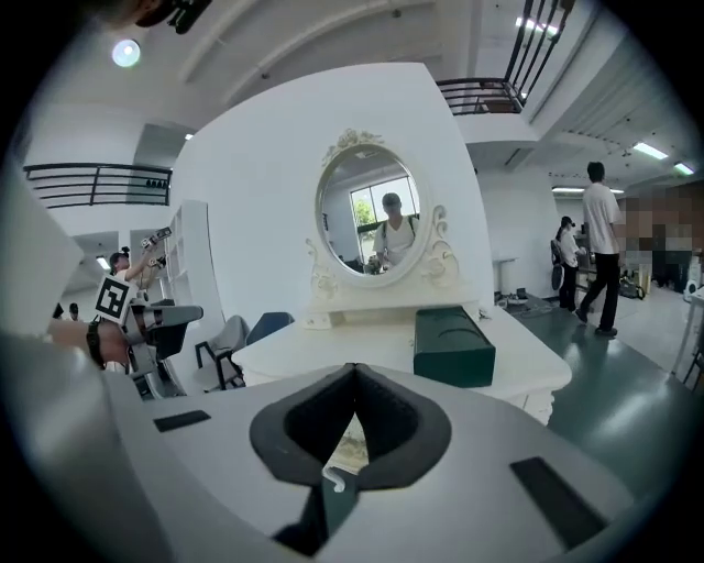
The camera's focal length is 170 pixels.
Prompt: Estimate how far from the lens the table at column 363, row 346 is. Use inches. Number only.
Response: 19.0

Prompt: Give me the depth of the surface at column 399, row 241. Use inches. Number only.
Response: 25.8

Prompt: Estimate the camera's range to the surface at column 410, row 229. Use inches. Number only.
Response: 24.8

